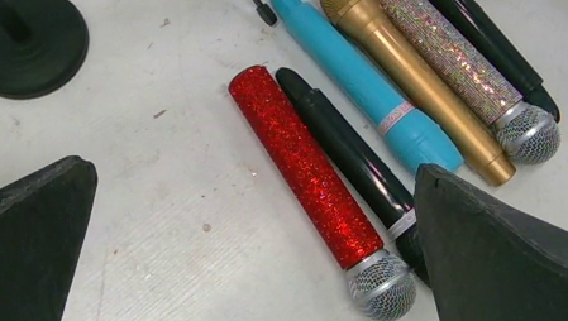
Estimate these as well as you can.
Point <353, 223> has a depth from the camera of 43.6 cm.
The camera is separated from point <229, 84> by 47.4 cm.
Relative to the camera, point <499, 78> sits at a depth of 47.9 cm.
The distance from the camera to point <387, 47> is 48.5 cm.
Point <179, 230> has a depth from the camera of 46.2 cm.
